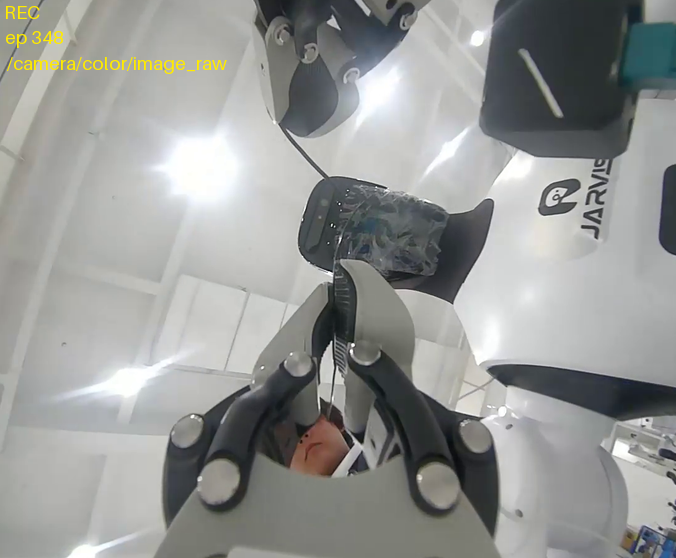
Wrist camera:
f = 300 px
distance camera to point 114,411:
3.76 metres
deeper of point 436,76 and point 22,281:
point 436,76
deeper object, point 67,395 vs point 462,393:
point 462,393
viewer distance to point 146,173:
3.56 metres
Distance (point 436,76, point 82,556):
8.86 metres
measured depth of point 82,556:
3.56 metres
